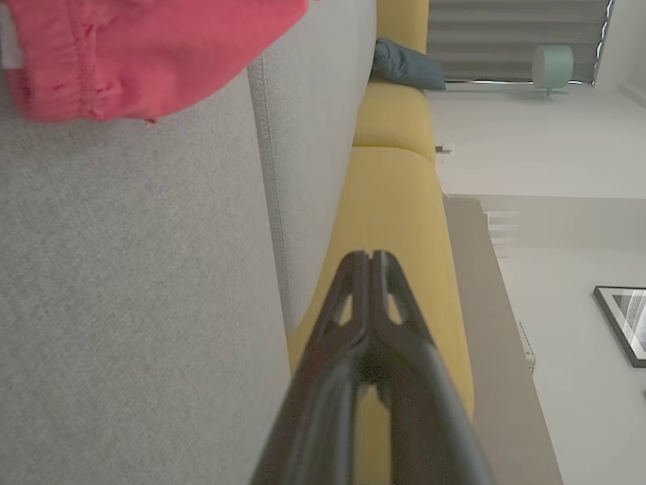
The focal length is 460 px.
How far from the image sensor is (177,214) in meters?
0.264

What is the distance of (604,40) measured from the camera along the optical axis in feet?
10.959

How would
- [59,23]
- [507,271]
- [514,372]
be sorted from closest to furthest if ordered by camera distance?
1. [59,23]
2. [514,372]
3. [507,271]

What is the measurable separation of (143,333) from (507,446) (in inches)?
40.17

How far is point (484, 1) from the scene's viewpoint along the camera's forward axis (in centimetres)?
333.8

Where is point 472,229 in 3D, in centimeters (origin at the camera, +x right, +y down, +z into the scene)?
(60.1, -5.1, 181.0)

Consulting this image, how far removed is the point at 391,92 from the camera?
228.0cm

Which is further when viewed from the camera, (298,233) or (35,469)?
(298,233)

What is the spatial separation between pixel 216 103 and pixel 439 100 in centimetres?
324.5

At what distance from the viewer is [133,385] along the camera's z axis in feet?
0.752

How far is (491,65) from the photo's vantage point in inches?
141.51

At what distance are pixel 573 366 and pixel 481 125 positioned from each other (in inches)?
68.20

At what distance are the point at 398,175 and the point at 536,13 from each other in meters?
2.762

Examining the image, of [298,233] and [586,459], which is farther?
[586,459]

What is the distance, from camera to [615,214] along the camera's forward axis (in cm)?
199.9

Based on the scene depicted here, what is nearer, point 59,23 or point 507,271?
point 59,23

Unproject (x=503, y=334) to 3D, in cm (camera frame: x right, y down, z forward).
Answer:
(52.6, 27.0, 131.8)

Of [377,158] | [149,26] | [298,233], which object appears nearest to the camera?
[149,26]

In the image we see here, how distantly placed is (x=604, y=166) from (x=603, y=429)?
1467 mm

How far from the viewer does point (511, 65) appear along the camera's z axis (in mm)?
3574

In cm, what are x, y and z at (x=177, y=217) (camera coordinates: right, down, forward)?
(-8.0, -1.4, 26.4)

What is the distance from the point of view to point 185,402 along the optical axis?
0.280m

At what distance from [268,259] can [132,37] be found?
12.64 inches
